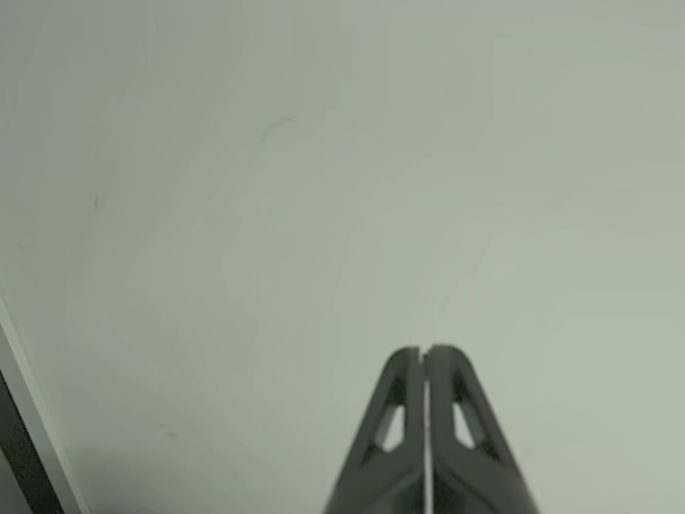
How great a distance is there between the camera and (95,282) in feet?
2.151

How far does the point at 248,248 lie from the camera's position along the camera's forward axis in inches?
24.30

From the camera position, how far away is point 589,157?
53.4 cm

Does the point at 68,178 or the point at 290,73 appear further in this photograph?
the point at 68,178

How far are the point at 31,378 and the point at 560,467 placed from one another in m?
0.602

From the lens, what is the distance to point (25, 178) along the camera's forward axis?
0.611 metres

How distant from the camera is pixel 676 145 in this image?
1.698ft

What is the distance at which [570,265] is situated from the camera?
0.582 metres

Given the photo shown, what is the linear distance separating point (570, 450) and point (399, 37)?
0.476m

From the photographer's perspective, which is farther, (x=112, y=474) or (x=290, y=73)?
(x=112, y=474)

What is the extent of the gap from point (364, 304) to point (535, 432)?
248 mm

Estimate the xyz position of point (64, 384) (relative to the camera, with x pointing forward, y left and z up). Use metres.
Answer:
(0.725, 0.305, -0.142)

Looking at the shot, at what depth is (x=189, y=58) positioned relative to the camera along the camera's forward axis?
542 millimetres

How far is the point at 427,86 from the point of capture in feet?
1.729

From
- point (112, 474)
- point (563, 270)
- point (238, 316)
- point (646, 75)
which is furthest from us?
point (112, 474)

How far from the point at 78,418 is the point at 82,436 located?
0.029 m

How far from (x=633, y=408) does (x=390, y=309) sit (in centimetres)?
28.8

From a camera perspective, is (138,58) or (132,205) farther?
(132,205)

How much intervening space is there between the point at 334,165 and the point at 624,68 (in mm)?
250

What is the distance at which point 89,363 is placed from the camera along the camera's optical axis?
2.316ft

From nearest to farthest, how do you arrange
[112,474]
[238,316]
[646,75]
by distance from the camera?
1. [646,75]
2. [238,316]
3. [112,474]

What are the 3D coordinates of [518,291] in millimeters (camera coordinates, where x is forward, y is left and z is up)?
(602, -171, -33)

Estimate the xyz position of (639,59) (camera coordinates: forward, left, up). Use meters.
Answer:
(0.493, -0.235, 0.156)
